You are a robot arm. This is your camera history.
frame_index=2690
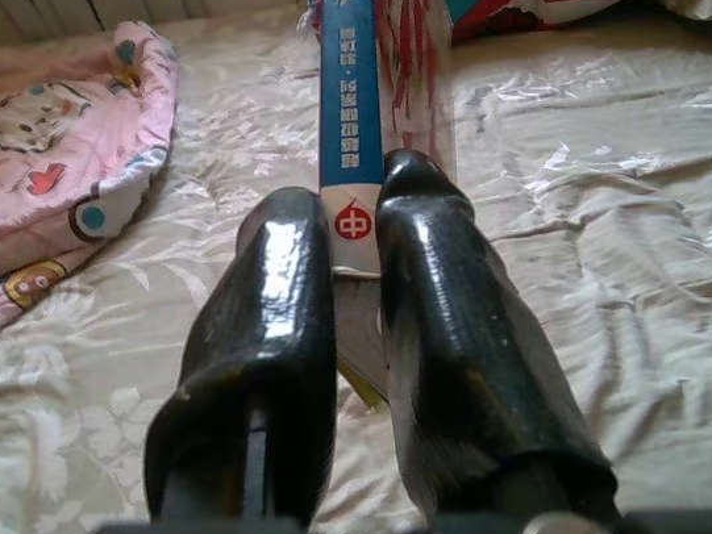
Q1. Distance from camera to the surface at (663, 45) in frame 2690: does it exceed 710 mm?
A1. Yes

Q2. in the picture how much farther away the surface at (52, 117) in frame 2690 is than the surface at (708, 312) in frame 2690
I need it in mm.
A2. 359 mm

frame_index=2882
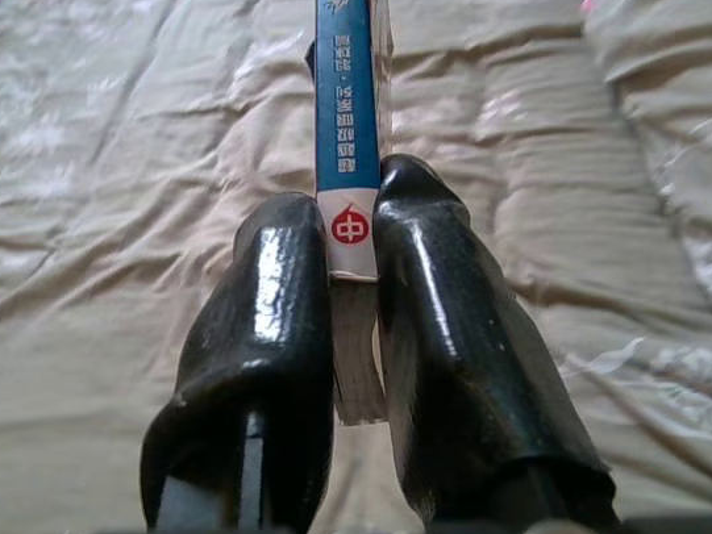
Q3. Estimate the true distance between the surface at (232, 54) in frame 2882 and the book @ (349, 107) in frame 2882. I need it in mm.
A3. 665 mm

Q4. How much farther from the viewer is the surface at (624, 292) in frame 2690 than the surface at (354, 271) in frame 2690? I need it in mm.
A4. 463 mm

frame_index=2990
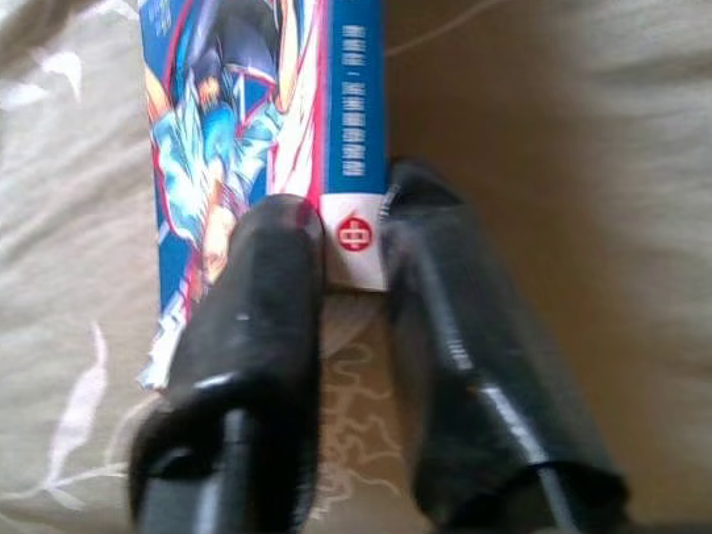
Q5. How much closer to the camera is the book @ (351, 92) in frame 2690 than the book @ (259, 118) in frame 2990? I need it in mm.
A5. 43 mm

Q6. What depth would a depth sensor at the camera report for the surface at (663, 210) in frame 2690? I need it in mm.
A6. 635 mm

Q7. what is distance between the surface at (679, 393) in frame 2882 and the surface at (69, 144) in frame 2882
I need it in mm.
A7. 649 mm

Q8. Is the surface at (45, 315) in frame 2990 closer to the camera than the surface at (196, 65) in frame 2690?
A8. Yes

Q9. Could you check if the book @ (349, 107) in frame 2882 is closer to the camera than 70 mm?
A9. No

